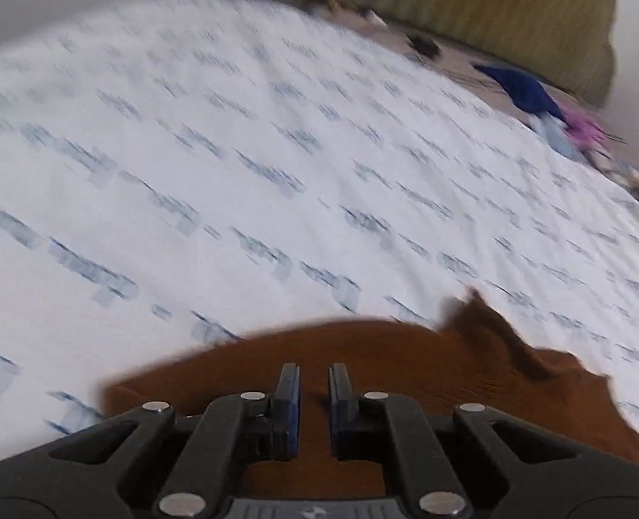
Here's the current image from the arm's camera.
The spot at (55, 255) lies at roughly 0.20m from the camera.
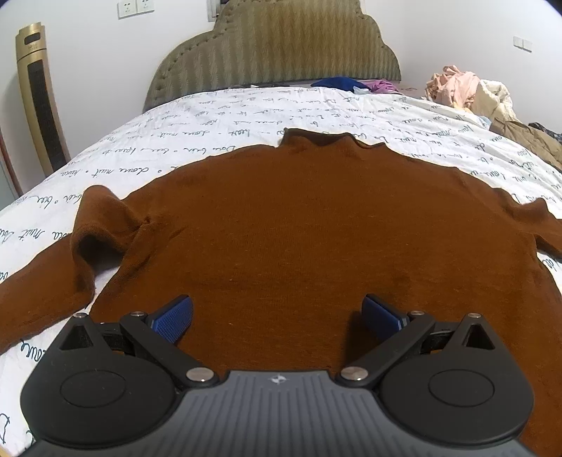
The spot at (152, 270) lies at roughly 0.18m from the camera.
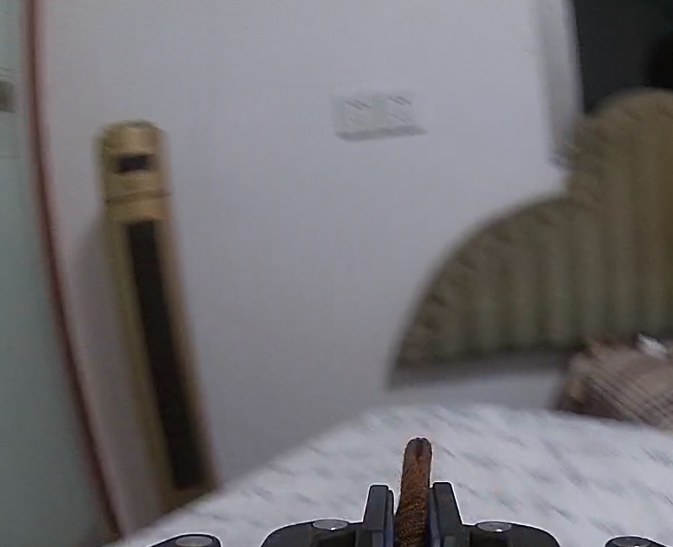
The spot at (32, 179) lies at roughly 1.30m from the camera.
